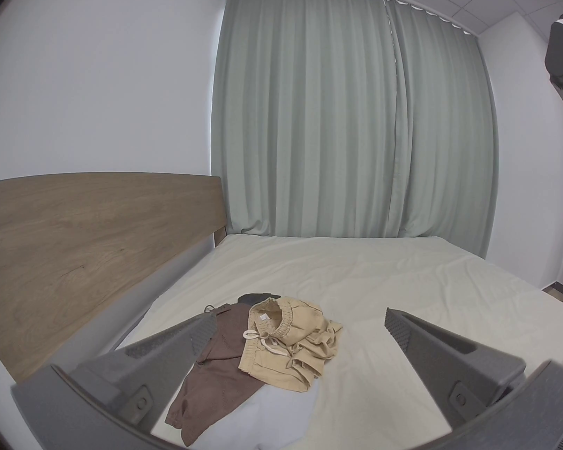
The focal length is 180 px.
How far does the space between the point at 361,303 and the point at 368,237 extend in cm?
100.6

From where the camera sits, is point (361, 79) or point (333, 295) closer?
point (333, 295)

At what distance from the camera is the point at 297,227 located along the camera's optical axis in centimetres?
148.4

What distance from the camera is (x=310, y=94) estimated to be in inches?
47.04

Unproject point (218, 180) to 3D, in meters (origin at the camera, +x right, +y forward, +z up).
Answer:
(-0.487, 1.351, 0.340)

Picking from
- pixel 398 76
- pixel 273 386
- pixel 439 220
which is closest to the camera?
pixel 273 386

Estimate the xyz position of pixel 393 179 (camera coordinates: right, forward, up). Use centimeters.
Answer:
(91.4, 129.4, 37.5)

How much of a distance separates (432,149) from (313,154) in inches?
41.97

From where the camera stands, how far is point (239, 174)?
1365 millimetres

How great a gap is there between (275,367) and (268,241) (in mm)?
1016

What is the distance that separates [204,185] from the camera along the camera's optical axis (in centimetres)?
112.6

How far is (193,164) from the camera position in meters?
1.10

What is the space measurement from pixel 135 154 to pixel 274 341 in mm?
844

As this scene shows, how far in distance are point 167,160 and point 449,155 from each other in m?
2.17

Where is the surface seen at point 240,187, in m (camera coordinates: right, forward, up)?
(-0.324, 1.387, 0.293)

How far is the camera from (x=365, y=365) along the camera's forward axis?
1.182ft

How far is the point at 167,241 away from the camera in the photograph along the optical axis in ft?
2.46

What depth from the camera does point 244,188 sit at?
4.570 ft

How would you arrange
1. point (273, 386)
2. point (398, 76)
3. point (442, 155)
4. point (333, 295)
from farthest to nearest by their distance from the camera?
point (442, 155), point (398, 76), point (333, 295), point (273, 386)

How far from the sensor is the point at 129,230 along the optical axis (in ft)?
1.75

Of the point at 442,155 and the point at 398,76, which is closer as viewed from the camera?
the point at 398,76

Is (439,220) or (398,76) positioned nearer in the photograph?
(398,76)

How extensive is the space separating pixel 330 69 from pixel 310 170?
0.86m
